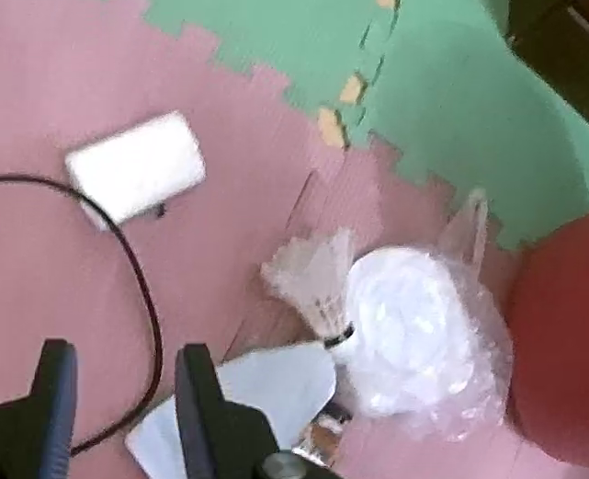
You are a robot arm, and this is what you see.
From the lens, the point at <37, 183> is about 0.323 m away.
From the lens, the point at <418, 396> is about 0.370 m away.
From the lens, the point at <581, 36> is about 0.479 m away.
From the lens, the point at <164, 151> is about 0.339 m away.
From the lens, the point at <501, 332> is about 0.389 m away.
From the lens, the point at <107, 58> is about 0.360 m away.
